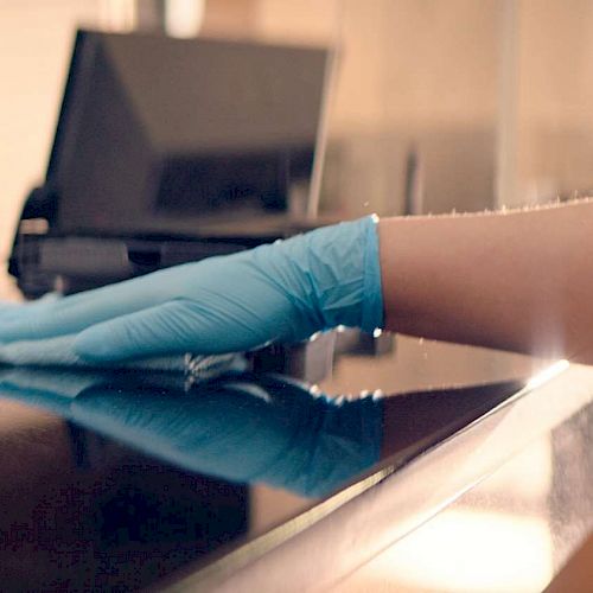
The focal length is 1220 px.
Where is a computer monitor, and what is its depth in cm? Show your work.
Pixel: (182, 133)
Opposite edges: (49, 164), (321, 102)
Apparent span = √((321 - 49)² + (164 - 102)²) = 279 px
Real span ≈ 33.0 cm
Distance from the camera = focal length × real span / apparent span = 1220 × 33.0 / 279 = 144.3 cm
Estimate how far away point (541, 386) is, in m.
0.841
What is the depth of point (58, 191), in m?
1.406
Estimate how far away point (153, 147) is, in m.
1.412
